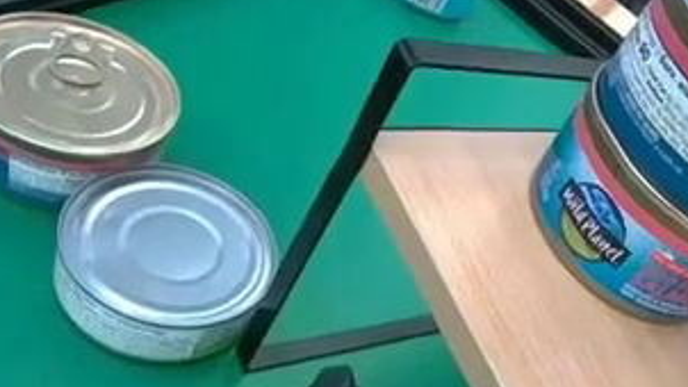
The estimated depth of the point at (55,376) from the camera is 31.0 cm.
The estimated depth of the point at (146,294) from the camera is 31.3 cm.
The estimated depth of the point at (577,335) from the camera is 21.4 cm.
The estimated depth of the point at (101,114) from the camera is 35.7 cm.
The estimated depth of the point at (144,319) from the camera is 30.5 cm.
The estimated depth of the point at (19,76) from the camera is 35.5 cm.
